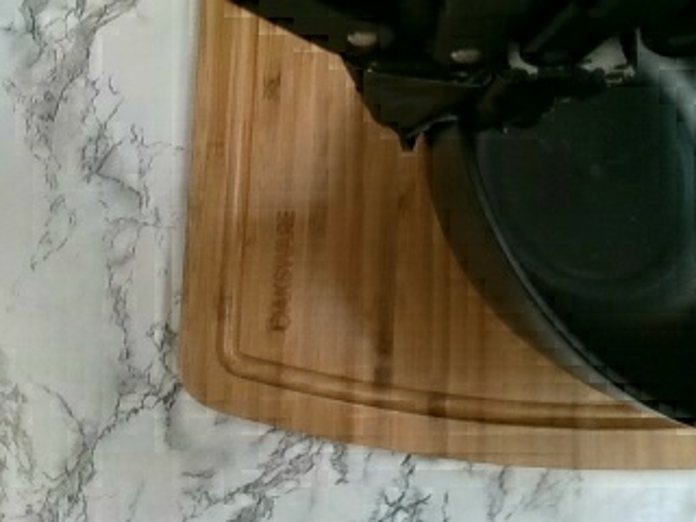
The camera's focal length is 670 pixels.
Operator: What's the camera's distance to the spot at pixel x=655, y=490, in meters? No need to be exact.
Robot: 0.29
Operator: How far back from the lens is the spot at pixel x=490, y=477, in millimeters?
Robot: 282
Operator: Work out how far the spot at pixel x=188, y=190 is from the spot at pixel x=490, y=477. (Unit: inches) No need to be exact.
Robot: 7
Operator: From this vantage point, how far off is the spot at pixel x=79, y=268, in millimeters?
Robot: 285
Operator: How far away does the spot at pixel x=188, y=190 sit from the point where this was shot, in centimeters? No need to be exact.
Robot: 29
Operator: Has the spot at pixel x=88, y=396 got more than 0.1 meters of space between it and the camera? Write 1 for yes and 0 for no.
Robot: 1
